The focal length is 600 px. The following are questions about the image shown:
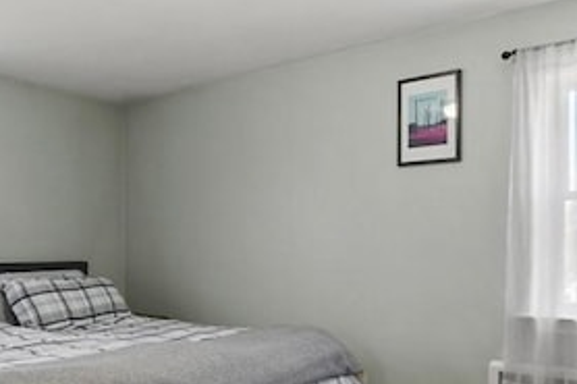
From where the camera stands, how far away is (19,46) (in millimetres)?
3467

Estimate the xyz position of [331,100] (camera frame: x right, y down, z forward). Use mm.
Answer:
(240, -529, 3711)

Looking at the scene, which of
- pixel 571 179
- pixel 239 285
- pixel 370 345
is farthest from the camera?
pixel 239 285

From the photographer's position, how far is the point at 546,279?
9.35 ft

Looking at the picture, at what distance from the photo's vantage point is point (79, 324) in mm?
3326

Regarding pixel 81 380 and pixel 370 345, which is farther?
pixel 370 345

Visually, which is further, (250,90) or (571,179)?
(250,90)

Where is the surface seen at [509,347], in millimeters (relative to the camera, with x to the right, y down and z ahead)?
(1040, 750, 2887)

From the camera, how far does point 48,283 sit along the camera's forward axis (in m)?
3.45

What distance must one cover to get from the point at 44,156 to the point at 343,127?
212cm

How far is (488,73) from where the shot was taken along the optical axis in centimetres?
320

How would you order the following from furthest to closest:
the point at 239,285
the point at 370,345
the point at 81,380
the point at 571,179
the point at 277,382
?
the point at 239,285, the point at 370,345, the point at 571,179, the point at 277,382, the point at 81,380

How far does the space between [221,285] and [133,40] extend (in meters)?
1.68

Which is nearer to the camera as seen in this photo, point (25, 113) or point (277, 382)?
point (277, 382)

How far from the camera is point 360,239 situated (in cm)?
351

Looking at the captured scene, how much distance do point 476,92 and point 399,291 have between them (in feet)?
3.66

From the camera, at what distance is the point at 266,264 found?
3898mm

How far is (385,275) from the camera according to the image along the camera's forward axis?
134 inches

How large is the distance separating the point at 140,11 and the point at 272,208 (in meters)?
1.46

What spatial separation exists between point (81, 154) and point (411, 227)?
2526 mm

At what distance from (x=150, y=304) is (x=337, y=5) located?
2.60m

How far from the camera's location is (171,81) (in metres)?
4.25

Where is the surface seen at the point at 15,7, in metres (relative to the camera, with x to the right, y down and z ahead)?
(-1.33, -0.88, 2.93)
